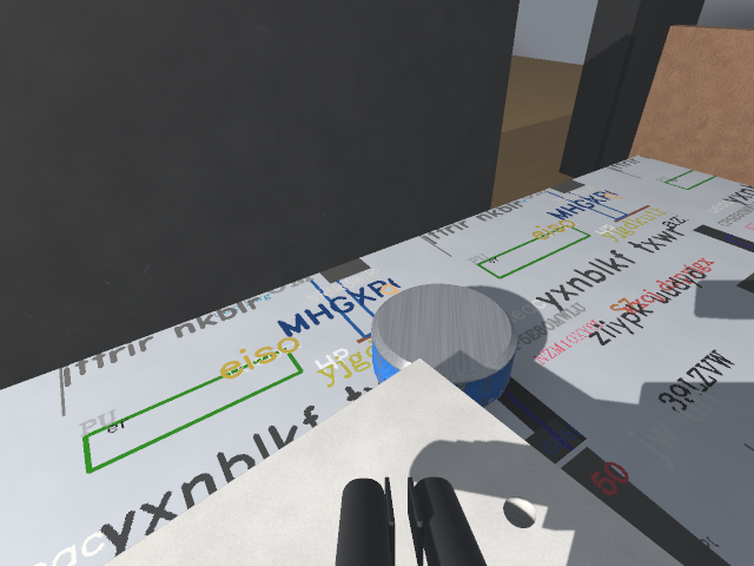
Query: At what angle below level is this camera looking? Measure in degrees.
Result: 36°
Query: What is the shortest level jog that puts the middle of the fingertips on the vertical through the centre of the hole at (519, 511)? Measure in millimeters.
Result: 40 millimetres
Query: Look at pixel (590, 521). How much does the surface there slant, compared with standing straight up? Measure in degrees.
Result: 90°
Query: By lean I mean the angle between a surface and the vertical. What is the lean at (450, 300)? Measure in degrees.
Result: 90°
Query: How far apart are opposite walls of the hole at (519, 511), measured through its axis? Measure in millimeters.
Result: 10 millimetres
